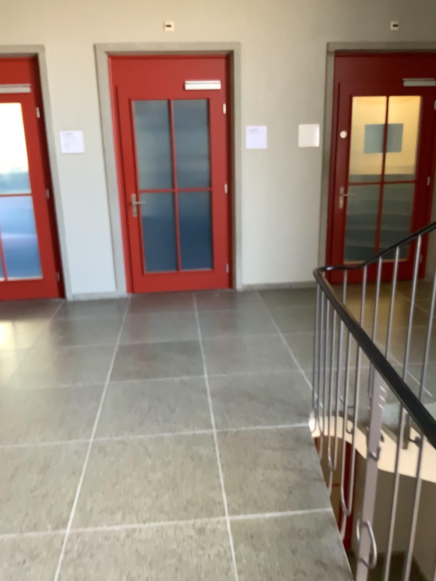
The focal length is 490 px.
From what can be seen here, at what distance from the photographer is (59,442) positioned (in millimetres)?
2703

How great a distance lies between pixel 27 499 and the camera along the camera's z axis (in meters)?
2.29

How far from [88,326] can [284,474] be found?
254 centimetres

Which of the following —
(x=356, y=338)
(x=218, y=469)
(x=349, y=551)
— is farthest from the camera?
(x=218, y=469)

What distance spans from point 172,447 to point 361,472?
119 centimetres

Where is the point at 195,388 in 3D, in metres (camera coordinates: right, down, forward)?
(-0.15, 0.69, 3.28)

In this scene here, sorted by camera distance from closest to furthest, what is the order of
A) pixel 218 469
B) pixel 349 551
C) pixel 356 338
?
pixel 356 338 → pixel 349 551 → pixel 218 469

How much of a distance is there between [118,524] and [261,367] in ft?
5.50

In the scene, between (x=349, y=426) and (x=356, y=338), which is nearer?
(x=356, y=338)

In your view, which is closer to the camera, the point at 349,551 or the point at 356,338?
the point at 356,338

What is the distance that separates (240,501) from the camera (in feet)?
7.36

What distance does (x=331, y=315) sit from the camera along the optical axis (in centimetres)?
232

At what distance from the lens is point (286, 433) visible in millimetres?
2756

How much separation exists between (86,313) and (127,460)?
2.45 m

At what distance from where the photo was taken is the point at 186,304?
4.97 metres

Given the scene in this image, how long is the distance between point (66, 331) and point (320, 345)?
2.66 metres

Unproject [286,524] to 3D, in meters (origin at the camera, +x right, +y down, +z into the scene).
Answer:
(0.30, 1.03, 2.10)

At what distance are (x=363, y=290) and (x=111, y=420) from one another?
70.7 inches

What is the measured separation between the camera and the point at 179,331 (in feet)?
14.0

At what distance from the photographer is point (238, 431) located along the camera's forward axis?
2.78 metres

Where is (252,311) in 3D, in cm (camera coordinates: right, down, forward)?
(34, 26, 472)

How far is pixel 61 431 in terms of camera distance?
2807 millimetres
